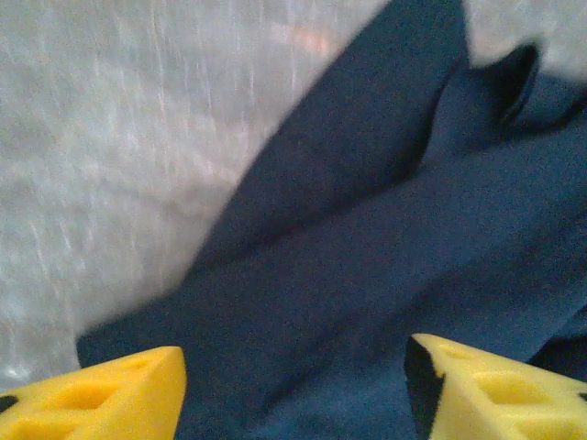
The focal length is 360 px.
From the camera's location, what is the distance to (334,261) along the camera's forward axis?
16.9 cm

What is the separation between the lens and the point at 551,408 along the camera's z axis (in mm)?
58

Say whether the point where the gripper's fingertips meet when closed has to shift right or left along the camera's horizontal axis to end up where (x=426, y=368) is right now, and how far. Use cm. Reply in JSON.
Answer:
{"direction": "right", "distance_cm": 2.9}

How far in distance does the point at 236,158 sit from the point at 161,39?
66 millimetres

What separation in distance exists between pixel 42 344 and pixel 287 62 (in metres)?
0.180

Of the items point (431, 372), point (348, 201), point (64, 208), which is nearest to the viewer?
point (431, 372)

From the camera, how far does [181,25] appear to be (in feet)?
0.572

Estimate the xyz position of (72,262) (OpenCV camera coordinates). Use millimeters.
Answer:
(-100, 19, 165)

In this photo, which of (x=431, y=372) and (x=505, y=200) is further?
(x=505, y=200)

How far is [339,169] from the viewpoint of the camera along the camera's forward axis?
0.639 ft

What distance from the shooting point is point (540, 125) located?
21.9cm

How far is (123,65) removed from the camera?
0.169 metres

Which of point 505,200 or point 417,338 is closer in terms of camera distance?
point 417,338

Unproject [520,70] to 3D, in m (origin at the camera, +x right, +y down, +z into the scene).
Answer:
(0.139, -0.090, 0.214)

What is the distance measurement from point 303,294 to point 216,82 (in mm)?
112

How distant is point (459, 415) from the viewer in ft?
0.214

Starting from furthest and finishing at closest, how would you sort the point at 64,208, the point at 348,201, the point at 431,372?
the point at 348,201
the point at 64,208
the point at 431,372

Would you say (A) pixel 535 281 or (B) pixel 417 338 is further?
(A) pixel 535 281

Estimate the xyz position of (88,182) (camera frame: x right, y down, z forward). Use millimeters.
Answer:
(-93, -18, 166)

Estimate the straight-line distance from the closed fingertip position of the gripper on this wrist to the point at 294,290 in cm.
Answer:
7.3

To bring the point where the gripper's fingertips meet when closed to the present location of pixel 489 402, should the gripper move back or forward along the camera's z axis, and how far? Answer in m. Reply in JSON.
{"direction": "back", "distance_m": 0.034}

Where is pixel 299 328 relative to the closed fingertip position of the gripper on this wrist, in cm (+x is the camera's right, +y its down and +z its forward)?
(0.4, 1.4, 7.0)

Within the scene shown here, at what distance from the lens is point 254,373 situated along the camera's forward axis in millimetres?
162

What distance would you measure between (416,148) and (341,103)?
5.1cm

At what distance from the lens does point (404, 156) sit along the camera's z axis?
8.00 inches

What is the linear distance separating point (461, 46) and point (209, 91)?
15.1 cm

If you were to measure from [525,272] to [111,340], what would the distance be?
0.198 metres
